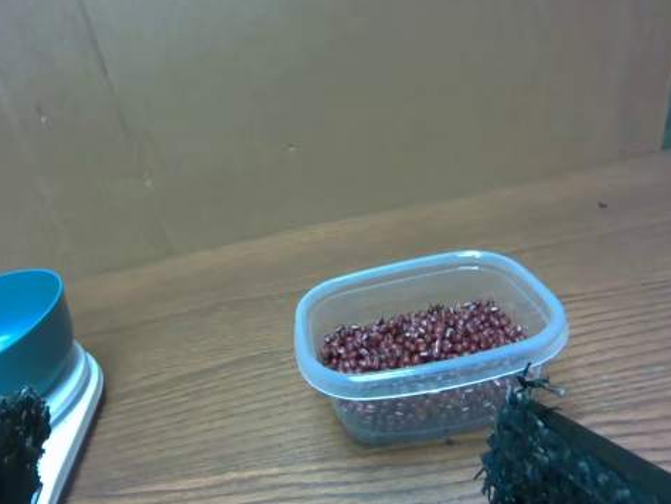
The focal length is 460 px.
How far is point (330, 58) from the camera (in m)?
0.538
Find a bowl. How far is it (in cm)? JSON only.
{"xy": [438, 398], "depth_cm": 26.1}
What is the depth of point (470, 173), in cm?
60.0
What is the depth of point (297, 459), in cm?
30.2
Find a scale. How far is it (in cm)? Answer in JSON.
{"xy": [72, 397], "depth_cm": 36.3}
